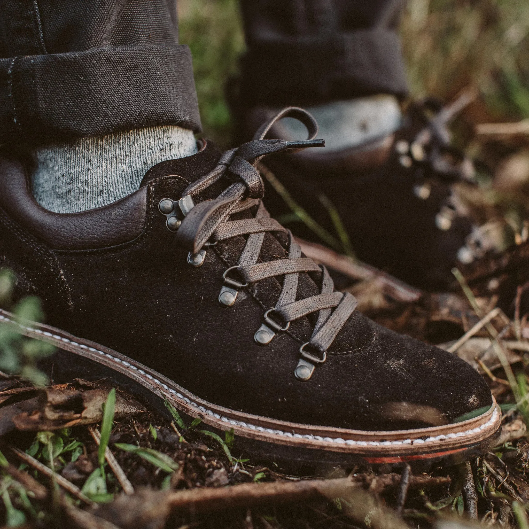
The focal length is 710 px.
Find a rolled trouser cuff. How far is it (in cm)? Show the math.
Position in the image: (323, 68)
Edges: (242, 75), (402, 61)
Size in the image = √((402 − 242)² + (75 − 61)²) = 161 px
Real size ≈ 11.7 cm
Distance from the camera = focal length × real size / size in the image = 710 × 11.7 / 161 = 51.6 cm
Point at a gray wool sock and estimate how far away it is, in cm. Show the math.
Position in the image: (103, 166)
Edges: (33, 189), (193, 136)
Size in the image = √((193 − 33)² + (189 − 136)²) = 169 px
Real size ≈ 8.4 cm
Distance from the camera = focal length × real size / size in the image = 710 × 8.4 / 169 = 35.3 cm
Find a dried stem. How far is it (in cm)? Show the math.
Position in the image: (492, 335)
Edges: (456, 268), (528, 421)
Size in the image = √((528 − 456)² + (421 − 268)²) = 169 px
Real size ≈ 9.5 cm
Distance from the camera = focal length × real size / size in the image = 710 × 9.5 / 169 = 39.9 cm
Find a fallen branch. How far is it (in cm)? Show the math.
Position in the image: (249, 495)
Edges: (99, 511), (448, 479)
Size in the image = √((448 − 99)² + (511 − 479)²) = 350 px
Real size ≈ 14.4 cm
Distance from the camera = focal length × real size / size in the image = 710 × 14.4 / 350 = 29.2 cm
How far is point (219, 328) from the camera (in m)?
0.33
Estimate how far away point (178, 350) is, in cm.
33.5
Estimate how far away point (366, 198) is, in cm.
51.0
